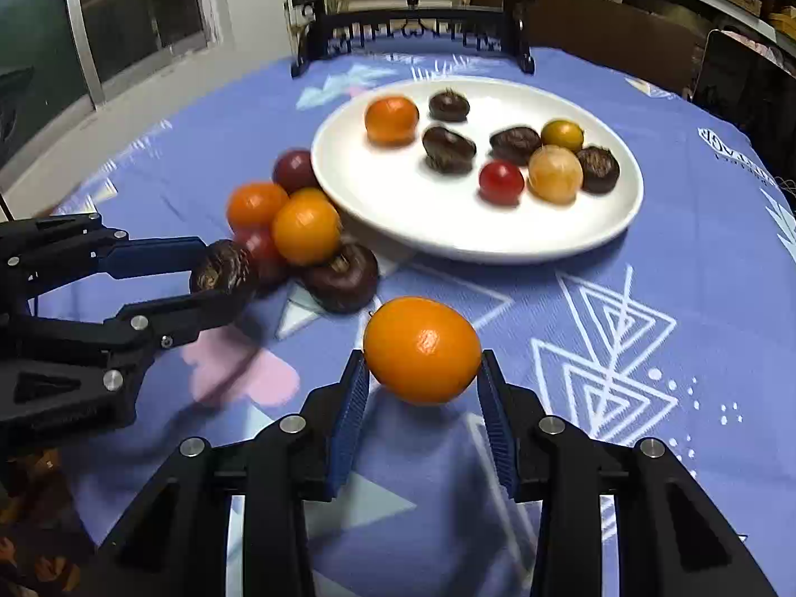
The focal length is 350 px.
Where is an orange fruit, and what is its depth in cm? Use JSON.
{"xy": [422, 351], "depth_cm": 10.2}
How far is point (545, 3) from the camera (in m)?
0.877
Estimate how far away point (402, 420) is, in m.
0.147
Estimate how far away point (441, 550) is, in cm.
10.7
